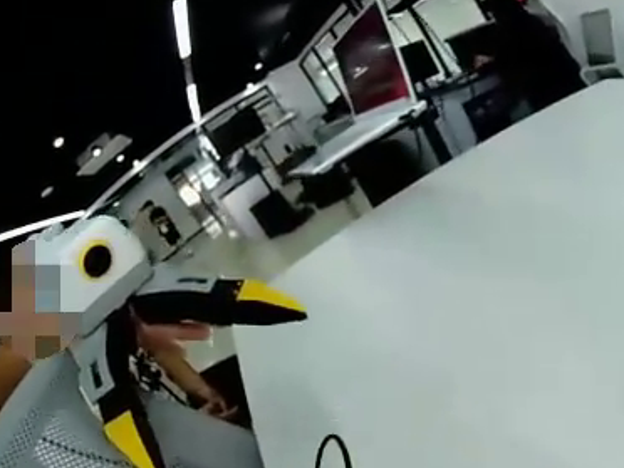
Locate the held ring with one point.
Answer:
(319,465)

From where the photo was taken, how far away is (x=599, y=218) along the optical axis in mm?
254

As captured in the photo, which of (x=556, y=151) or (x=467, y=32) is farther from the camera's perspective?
(x=467, y=32)

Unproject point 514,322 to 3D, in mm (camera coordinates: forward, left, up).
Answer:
(216, -143, -58)

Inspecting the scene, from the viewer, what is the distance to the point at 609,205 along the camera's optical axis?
0.261 meters

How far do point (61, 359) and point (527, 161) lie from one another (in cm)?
59.6

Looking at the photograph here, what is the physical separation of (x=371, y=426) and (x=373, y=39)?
2.328 feet

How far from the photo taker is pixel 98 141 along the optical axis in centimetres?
410.2

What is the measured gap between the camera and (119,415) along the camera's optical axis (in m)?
0.162

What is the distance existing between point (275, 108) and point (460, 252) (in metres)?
5.647

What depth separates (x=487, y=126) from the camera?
191.0cm

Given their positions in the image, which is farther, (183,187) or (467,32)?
(183,187)

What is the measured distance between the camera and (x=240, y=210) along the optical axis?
4.023 meters

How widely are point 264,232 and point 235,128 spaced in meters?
1.232

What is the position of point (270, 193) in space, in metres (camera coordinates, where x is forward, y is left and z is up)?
(3.961, 0.461, 0.459)

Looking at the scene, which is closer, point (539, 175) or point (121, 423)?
point (121, 423)

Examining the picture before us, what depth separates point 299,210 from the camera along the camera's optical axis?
4021mm

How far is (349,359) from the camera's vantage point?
0.283m
